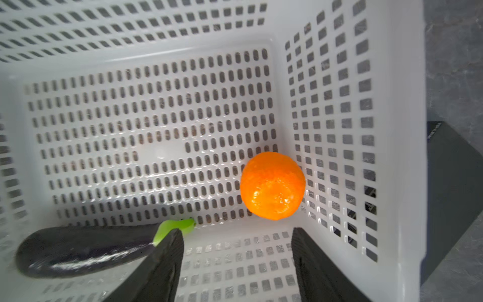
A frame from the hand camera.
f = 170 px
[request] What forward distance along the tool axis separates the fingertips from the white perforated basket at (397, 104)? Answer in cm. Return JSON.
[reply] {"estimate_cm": 3.0}
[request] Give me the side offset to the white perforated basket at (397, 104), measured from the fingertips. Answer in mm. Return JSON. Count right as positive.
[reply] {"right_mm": 90}
